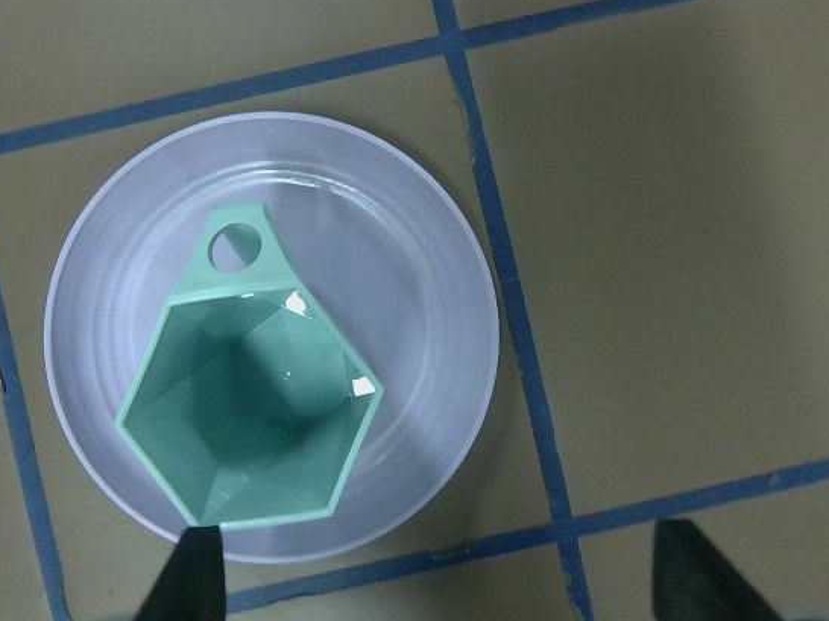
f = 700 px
How far is the plate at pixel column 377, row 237 from where the picture was taken?
A. 19 cm B. 33 cm
B
Horizontal alignment with the plate requires moving which way, left or right?
A. left B. right
A
